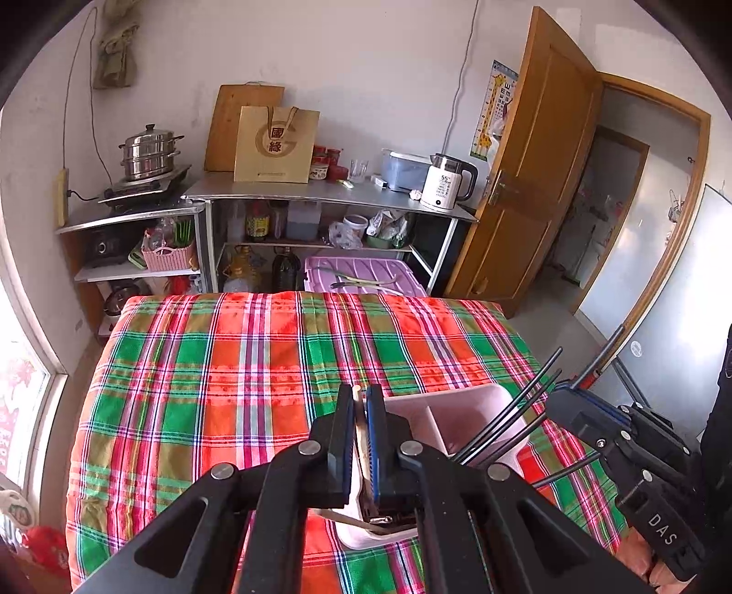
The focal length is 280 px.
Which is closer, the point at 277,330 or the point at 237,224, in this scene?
the point at 277,330

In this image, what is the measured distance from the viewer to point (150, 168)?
73.8 cm

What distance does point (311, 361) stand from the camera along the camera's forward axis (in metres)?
0.387

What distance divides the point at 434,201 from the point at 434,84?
74.9 centimetres

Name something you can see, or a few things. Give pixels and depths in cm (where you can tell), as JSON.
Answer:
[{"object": "pale chopstick", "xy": [356, 392]}, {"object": "checked cloth", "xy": [256, 366], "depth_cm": 35.8}, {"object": "pink holder", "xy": [462, 414], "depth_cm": 23.6}]

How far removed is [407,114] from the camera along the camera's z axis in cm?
115.2

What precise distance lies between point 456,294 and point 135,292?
1.689m

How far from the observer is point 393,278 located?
1336 mm

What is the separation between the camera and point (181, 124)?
876 millimetres

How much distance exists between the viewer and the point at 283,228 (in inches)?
51.25

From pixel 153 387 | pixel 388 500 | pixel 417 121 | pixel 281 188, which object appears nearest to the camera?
pixel 388 500

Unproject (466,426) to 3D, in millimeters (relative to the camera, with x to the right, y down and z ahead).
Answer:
(101, 104, 247)

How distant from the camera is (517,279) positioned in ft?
5.337

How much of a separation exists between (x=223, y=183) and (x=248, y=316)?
80.4 cm

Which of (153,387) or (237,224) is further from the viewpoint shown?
(237,224)

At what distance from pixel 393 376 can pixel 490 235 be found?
46.01 inches

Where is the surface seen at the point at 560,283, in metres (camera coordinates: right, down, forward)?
(2.516, -0.464, 2.914)

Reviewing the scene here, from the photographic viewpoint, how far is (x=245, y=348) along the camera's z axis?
14.82 inches
